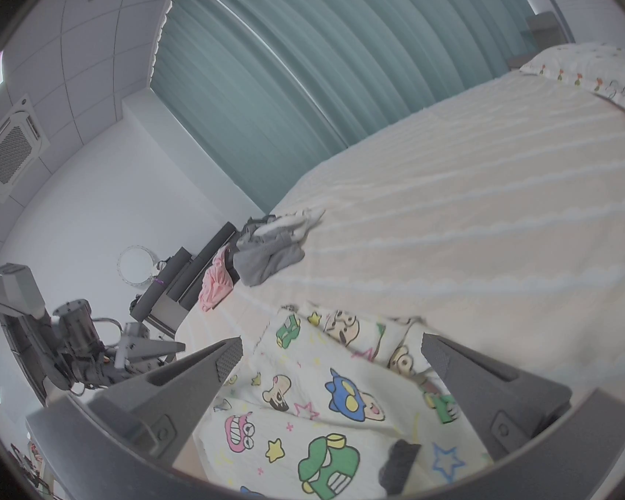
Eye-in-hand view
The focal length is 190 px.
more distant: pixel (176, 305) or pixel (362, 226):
Pixel (176, 305)
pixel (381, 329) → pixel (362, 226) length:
23.4 cm
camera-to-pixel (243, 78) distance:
124.2 cm
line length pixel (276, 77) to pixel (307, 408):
182.1 cm
